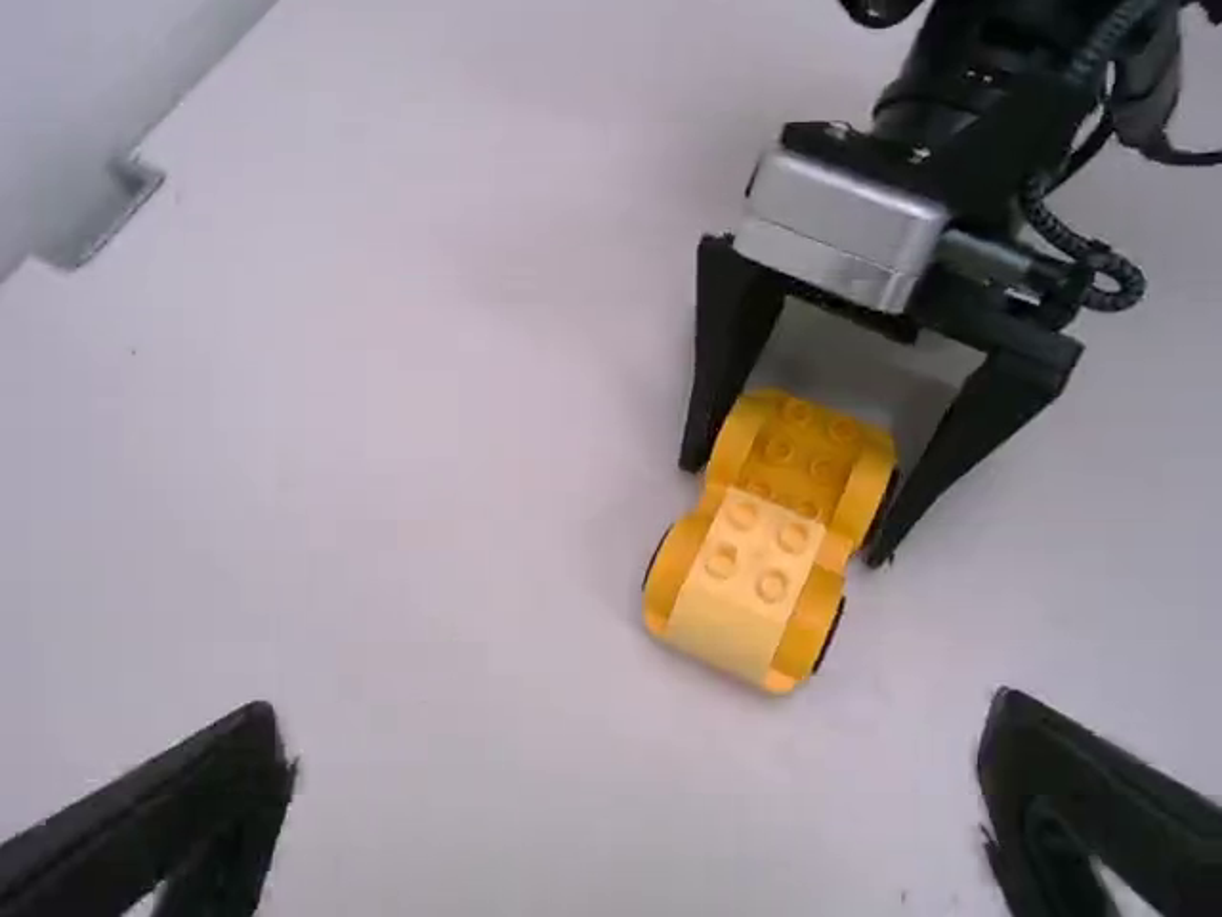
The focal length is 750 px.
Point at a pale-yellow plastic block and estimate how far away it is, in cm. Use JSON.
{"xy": [745, 583], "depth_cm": 21.4}
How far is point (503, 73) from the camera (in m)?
0.371
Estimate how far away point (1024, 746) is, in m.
0.084
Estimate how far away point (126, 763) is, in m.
0.246
